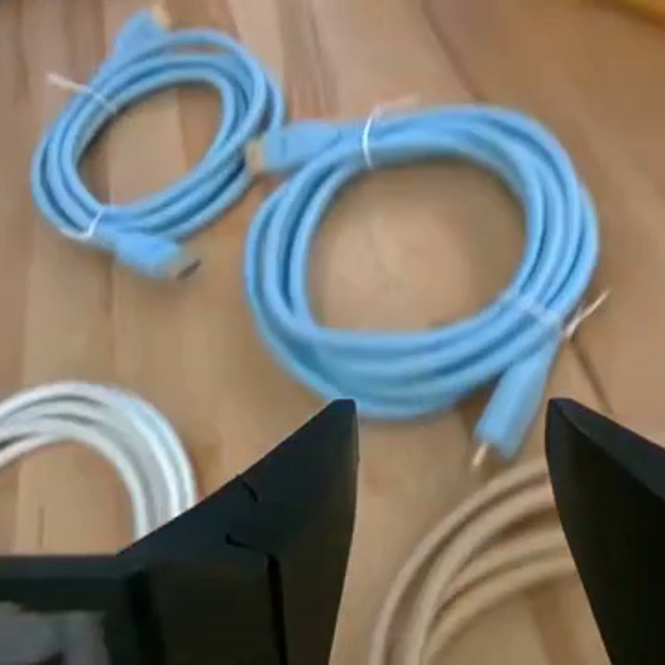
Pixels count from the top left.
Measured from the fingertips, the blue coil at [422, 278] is 12.7 centimetres away.
